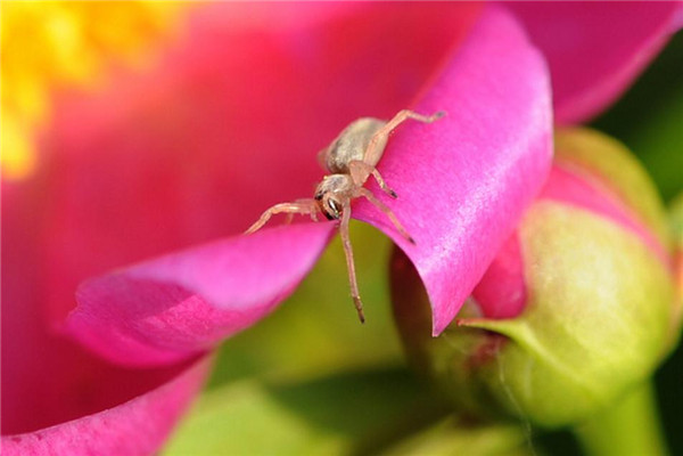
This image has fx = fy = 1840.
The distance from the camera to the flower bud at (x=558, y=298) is 12.1 cm.
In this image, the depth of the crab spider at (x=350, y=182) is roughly 12.0 cm.
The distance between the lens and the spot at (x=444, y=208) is 11.2 cm.
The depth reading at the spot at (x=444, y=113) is 11.9 cm.
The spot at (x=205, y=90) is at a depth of 16.2 cm.
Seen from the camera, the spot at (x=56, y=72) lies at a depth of 16.1 cm.
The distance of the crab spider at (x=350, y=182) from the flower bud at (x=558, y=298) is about 1.6 cm.
